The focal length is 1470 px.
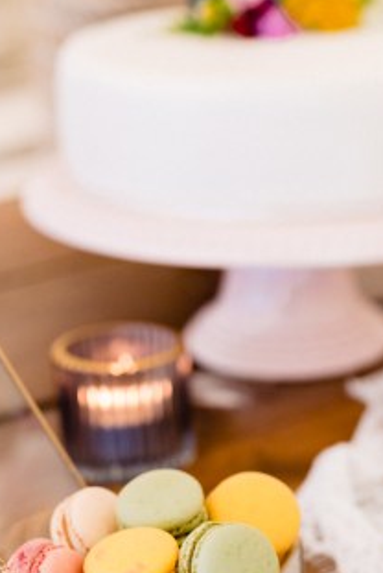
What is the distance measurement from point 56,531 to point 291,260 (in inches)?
18.3

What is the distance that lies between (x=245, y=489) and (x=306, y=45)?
61cm

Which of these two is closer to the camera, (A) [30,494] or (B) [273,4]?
(A) [30,494]

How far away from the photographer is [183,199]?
1388mm

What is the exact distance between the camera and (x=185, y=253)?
1.32m

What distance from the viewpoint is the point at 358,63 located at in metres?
1.37

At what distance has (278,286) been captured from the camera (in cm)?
150

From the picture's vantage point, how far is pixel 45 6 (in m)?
2.13

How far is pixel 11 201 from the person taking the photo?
2030mm

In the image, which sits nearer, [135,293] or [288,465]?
[288,465]

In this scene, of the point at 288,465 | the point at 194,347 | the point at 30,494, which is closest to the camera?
the point at 30,494

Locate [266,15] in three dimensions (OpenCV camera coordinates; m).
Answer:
(0.07, -0.27, 1.45)

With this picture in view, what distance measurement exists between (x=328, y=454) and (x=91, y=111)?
1.43 feet

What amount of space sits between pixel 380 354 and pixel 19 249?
55cm

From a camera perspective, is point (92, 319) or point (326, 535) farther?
point (92, 319)

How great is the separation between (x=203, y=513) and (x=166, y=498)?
0.03 meters

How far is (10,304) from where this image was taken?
1.66 meters

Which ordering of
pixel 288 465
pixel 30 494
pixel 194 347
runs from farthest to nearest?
pixel 194 347 > pixel 288 465 > pixel 30 494

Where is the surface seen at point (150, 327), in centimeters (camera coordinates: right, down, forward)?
(-4, 4, 130)

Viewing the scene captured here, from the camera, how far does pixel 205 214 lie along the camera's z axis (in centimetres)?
138

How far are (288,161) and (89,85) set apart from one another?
22cm

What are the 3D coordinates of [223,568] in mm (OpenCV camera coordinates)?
(19, 162, 846)

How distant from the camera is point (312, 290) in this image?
4.93 ft
